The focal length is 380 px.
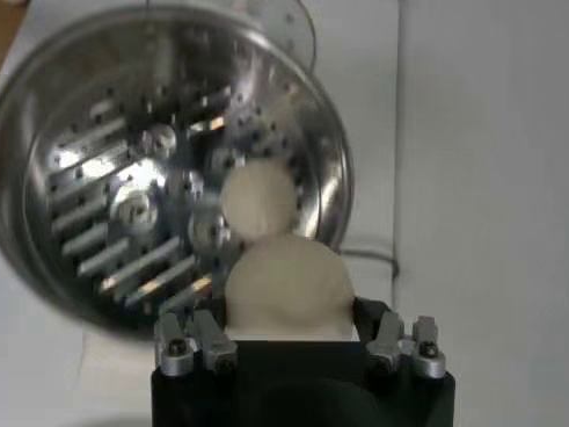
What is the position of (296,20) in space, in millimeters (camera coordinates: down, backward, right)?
(-337, -662, 20)

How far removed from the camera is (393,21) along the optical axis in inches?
28.71

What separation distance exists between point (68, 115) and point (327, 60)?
443 millimetres

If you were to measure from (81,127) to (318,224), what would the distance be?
0.251 m

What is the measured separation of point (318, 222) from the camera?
374 mm

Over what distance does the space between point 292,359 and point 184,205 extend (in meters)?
0.246

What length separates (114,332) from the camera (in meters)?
0.273

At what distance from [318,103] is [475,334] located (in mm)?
438

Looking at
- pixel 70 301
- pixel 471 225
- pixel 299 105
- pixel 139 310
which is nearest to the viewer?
pixel 70 301

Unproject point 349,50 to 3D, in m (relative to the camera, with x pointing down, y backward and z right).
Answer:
(-0.289, -0.678, 0.115)

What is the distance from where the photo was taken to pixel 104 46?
35.0 cm

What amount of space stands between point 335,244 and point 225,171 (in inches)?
5.55

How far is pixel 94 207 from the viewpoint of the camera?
1.136 ft

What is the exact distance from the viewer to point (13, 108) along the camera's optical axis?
0.294m

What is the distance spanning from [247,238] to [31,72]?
0.228 metres

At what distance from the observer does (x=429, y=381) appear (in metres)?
0.148

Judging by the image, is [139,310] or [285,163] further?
[285,163]

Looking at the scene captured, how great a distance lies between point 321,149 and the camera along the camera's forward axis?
0.383 meters

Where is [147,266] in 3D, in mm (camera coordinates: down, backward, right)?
(49, -347, -127)

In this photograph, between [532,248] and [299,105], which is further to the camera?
[532,248]

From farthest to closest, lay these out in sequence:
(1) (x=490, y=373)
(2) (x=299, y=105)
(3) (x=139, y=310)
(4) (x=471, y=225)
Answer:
(4) (x=471, y=225), (1) (x=490, y=373), (2) (x=299, y=105), (3) (x=139, y=310)

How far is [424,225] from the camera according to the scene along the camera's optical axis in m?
0.605

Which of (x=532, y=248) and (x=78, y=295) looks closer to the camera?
(x=78, y=295)
